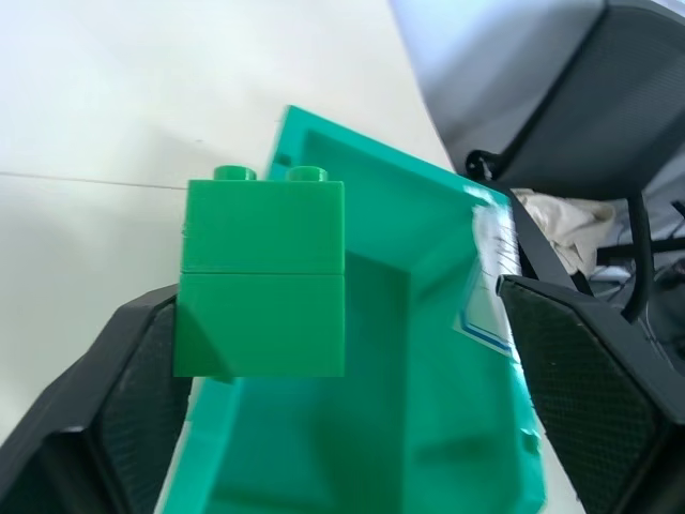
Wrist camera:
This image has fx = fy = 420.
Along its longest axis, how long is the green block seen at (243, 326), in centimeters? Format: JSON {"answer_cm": 3.4}
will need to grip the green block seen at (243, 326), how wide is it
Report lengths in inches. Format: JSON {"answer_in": 0.8}
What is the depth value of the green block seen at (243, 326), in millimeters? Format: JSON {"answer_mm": 85}
